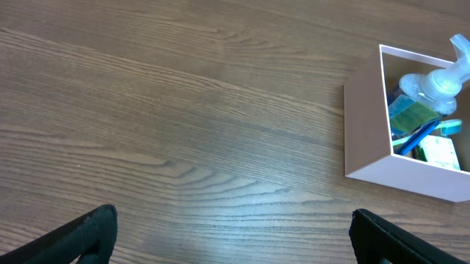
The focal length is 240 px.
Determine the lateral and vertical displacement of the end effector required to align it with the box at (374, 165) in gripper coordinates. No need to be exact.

It's 7 inches to the right and 4 inches down.

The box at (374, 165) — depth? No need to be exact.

12 inches or so.

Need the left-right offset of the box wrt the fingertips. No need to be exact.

Something like 7 inches to the right.

